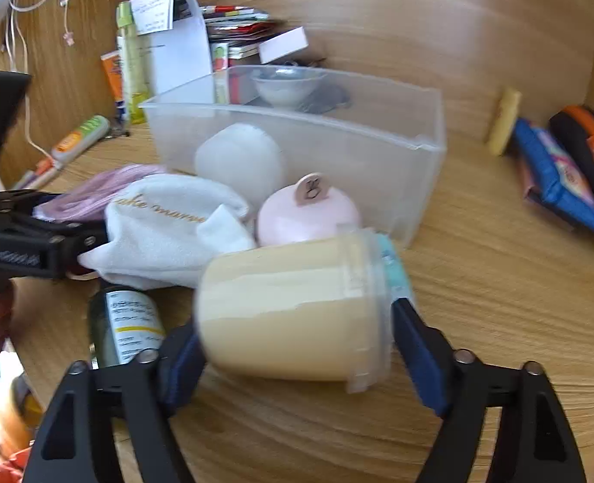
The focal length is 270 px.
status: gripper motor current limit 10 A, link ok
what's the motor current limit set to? 10 A
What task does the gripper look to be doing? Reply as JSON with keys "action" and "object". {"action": "holding or grasping", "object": "beige container with a clear lid"}
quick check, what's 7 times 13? 91
In this picture, how far from the camera is the spot at column 239, row 159? ~0.159 m
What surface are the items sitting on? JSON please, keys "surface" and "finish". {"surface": "desk or tabletop", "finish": "wood grain"}
Is the surface at column 359, row 346 or is the pink round case at column 308, row 215 the farther one from the camera? The pink round case at column 308, row 215
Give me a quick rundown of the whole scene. A two-fingered gripper has a beige, clear-lidded container between its jaws over a cluttered desk. Behind it are a clear plastic bin, a white cloth pouch, a pink round item and a dark bottle with a label. More odds and ends, including stacked books or papers, sit toward the back.
